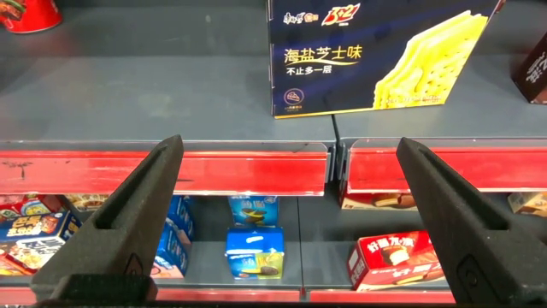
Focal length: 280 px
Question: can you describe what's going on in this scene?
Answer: the camera is facing dark grey store-style shelves with red strips along their front edges, stocked with packaged snacks. a big dark blue box with yellow crackers pictured on it stands on the upper shelf, and smaller blue and red boxes sit on the lower one. two black gripper fingers reach in from the bottom of the view.

Question: How far into the scene is the dark blue cracker box at (375, 56), counting from the camera? (Unit: mm) Format: JSON
Answer: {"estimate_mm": 218}

Question: What depth does the camera see the surface at (85, 125) at? (Unit: mm) Format: JSON
Answer: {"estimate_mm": 253}

Question: So how far is the surface at (69, 109) from the surface at (18, 103)? (Unit: mm) Format: JSON
Answer: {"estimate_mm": 55}

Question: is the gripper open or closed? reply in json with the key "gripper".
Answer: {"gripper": "open"}

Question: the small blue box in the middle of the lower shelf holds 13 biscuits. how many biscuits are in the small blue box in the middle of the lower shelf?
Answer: it holds 13 biscuits.

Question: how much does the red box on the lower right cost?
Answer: i can't tell its price from the photo.

